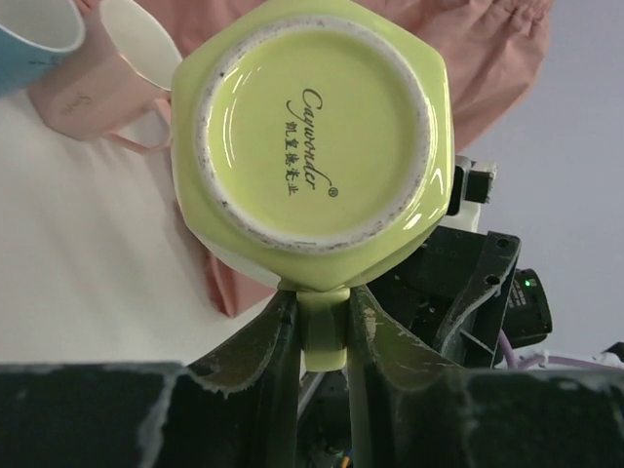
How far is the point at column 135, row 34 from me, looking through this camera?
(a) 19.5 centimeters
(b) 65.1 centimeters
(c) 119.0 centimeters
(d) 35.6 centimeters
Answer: (d)
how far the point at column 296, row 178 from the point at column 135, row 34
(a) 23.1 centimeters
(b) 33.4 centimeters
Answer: (b)
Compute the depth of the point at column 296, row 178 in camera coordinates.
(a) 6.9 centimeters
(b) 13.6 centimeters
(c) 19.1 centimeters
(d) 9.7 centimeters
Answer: (d)
